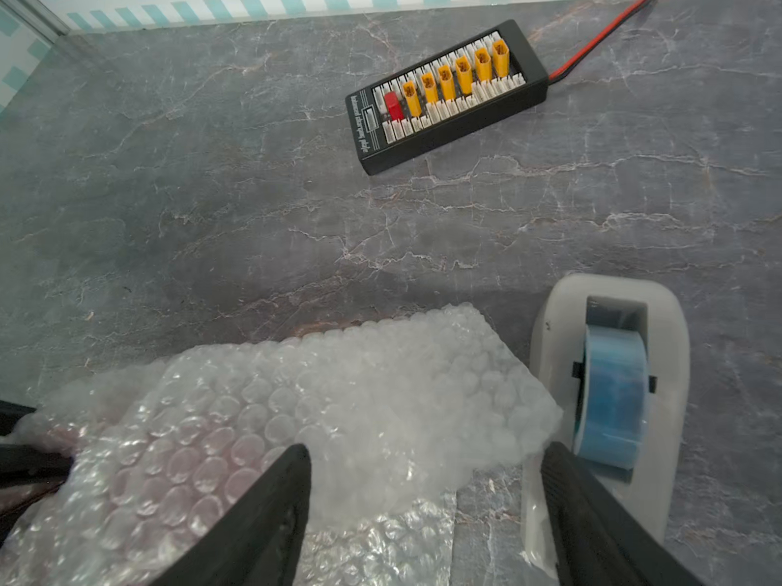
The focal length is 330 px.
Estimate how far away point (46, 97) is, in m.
0.448
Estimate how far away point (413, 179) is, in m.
0.248
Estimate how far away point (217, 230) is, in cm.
28.0
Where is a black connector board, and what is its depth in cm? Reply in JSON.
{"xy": [479, 81], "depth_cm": 24.6}
